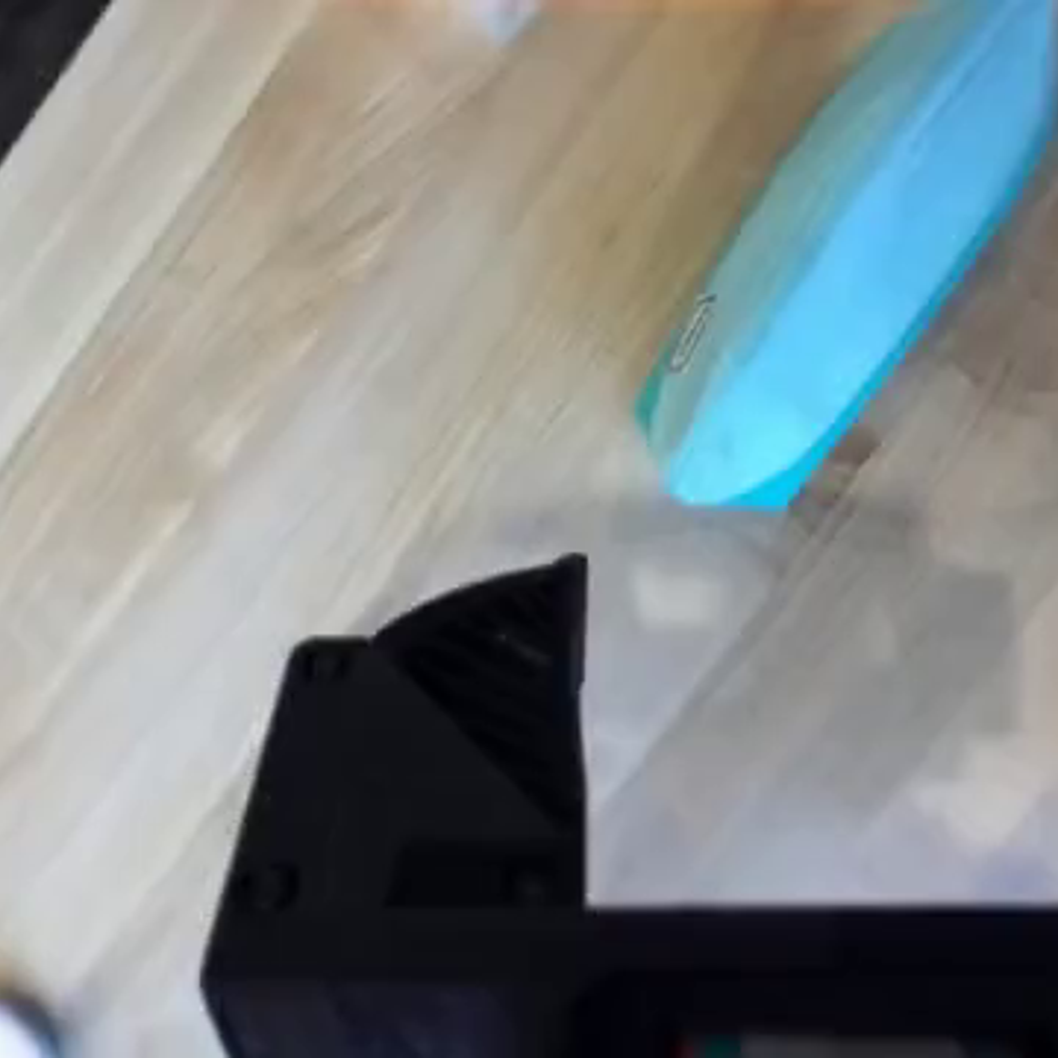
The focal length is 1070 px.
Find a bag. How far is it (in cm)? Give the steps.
Pixel: (865, 251)
Endpoints: (768, 181), (940, 304)
Size in the image = √((940 - 768)² + (304 - 181)²) = 211 px
Actual size ≈ 8.1 cm
Depth = focal length · actual size / size in the image = 1070 · 8.1 / 211 = 41.1 cm
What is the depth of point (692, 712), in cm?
45.7
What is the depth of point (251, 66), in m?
0.493
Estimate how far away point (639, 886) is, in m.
0.457
